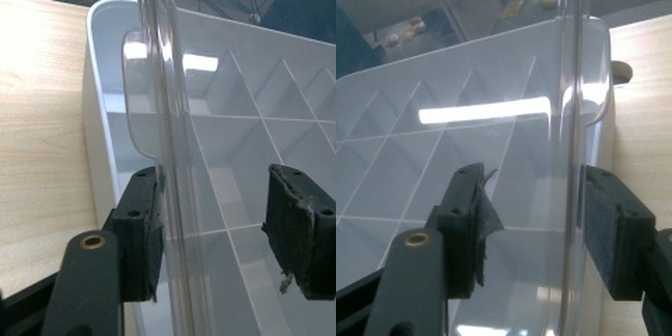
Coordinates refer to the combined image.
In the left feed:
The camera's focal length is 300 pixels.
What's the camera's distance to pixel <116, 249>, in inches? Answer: Approx. 2.7 inches
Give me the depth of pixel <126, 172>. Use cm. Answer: Approx. 22.5 centimeters
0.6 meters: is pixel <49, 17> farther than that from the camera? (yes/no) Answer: No
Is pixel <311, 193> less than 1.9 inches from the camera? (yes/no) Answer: No
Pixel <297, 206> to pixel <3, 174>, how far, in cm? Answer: Approx. 18.3 centimeters
